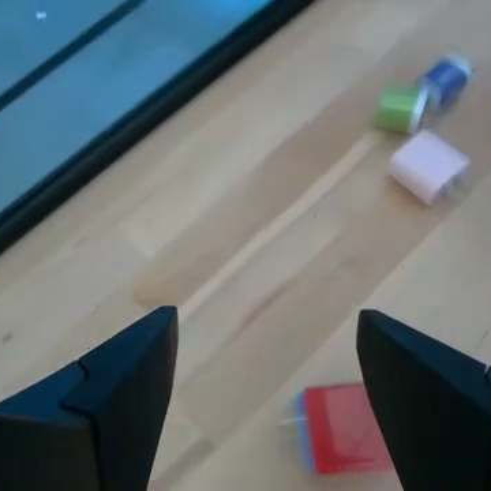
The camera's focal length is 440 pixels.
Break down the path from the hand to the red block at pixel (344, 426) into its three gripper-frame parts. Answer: 2.1 inches right, 4.6 inches down, 3.8 inches forward
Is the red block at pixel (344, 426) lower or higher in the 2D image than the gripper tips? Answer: lower
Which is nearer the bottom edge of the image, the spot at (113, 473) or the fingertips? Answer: the spot at (113, 473)
